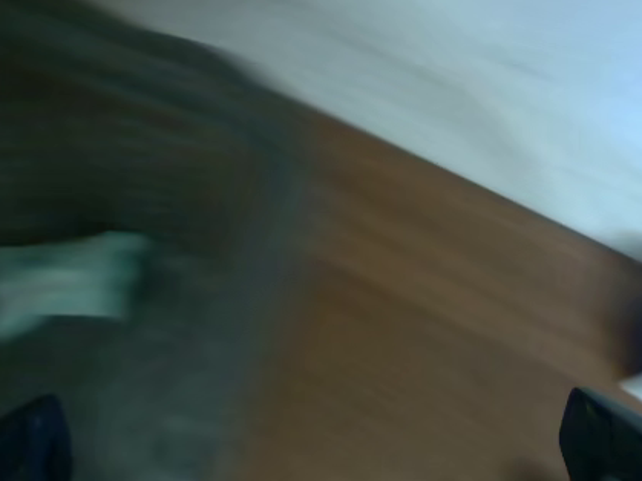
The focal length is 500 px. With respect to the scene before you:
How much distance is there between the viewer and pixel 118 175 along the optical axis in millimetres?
475

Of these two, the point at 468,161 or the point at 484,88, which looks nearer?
the point at 484,88

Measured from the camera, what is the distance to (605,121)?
400 millimetres

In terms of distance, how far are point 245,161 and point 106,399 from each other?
0.839ft

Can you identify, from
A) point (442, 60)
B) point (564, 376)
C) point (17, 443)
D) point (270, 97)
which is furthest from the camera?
point (270, 97)

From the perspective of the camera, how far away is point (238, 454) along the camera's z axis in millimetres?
434

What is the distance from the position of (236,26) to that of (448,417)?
430mm

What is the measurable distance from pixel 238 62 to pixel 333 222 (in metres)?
0.200

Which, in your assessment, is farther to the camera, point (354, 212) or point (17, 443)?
point (354, 212)

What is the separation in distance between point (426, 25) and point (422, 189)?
183mm

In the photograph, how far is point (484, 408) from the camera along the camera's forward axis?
469 mm

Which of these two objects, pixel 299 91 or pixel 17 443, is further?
pixel 299 91

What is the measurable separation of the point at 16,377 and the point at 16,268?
3.74 inches

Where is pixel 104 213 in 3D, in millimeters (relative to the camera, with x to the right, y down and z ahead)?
(-201, -25, 461)

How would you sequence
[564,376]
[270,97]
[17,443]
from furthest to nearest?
[270,97] > [564,376] > [17,443]

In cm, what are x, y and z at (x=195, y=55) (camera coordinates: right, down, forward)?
(-13.3, -19.5, 52.4)

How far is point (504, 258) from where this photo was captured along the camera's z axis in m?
0.519

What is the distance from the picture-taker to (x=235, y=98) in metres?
0.518

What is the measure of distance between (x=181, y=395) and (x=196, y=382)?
0.68 inches

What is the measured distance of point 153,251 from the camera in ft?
1.490

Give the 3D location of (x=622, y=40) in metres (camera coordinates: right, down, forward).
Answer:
(0.205, -0.136, 0.335)

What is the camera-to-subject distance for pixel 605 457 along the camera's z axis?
81mm

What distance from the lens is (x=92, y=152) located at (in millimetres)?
480
